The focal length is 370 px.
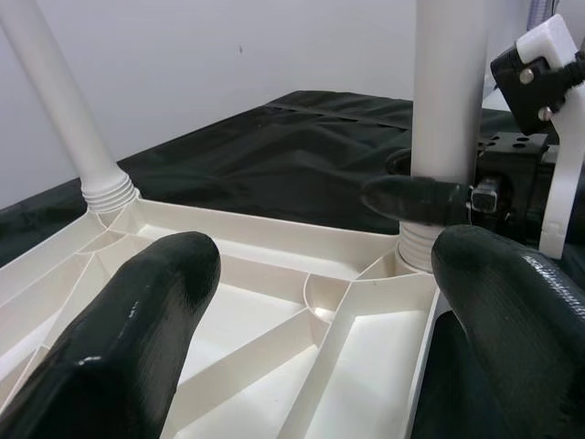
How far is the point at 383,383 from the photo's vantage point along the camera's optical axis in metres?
0.19

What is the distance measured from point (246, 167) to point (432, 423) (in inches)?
14.73

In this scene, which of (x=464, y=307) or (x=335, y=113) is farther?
(x=335, y=113)

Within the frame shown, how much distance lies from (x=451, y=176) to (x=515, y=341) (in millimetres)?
144

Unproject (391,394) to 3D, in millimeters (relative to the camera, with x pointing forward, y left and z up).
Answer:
(185, -48, -88)

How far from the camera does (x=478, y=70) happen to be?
18.1 cm

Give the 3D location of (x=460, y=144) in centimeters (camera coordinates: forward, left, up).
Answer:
(19.3, -8.5, 3.8)

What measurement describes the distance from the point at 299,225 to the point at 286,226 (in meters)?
0.01

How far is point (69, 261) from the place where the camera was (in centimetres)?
31.6

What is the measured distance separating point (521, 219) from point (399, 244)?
7.2 centimetres

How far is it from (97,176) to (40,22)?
0.13m

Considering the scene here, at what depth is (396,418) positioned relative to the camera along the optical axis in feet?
0.57

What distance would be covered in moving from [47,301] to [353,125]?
42.5cm

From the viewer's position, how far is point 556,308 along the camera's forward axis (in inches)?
2.43

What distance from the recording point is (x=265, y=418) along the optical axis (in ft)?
0.62

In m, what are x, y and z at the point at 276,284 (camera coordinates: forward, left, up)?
(0.263, 0.014, -0.048)

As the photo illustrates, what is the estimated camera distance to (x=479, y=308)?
8.1cm

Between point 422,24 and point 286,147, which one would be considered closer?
point 422,24

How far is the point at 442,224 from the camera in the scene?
0.637ft

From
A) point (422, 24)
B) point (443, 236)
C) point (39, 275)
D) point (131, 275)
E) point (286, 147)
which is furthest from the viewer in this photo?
point (286, 147)

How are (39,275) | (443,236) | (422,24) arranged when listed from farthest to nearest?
(39,275)
(422,24)
(443,236)

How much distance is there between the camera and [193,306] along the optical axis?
0.273 feet

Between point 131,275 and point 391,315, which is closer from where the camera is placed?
point 131,275
